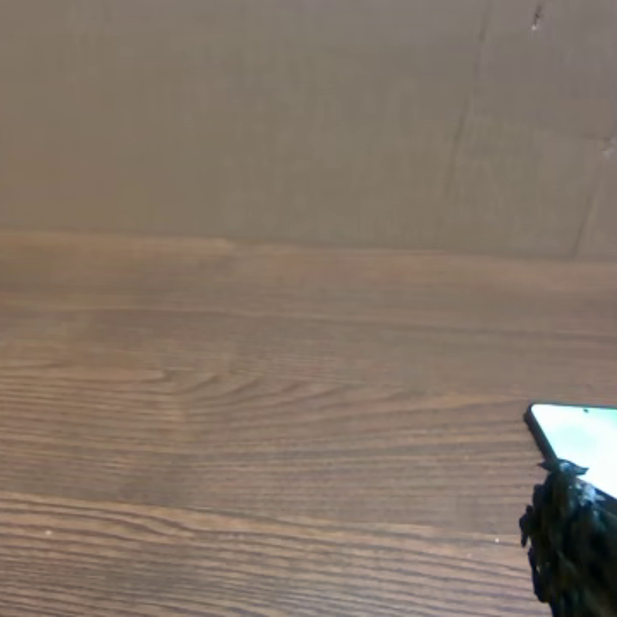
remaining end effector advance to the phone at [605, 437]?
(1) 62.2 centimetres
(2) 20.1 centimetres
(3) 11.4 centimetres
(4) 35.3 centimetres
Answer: 2
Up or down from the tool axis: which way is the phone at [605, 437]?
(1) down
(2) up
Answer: 1
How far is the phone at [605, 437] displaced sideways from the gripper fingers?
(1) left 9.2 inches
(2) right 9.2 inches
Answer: 2
